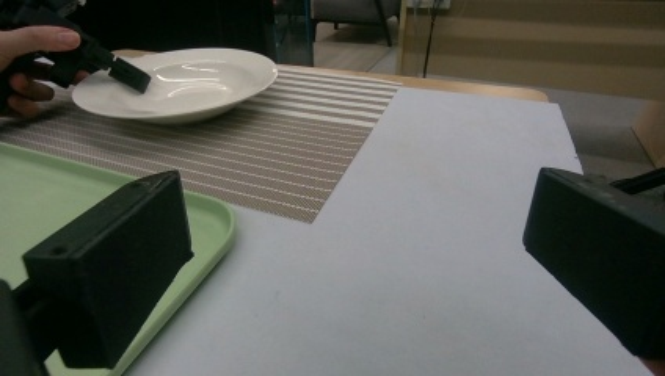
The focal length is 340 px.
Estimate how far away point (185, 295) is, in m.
0.18
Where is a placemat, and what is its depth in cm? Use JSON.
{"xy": [264, 157], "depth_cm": 30.8}
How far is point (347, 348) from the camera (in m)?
0.16
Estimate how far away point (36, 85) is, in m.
0.36
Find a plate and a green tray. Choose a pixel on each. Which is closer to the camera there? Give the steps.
Plate: at (206, 79), depth ≈ 44.4 cm
Green tray: at (52, 187), depth ≈ 27.2 cm
Comparison: 27.2 < 44.4
Closer: green tray
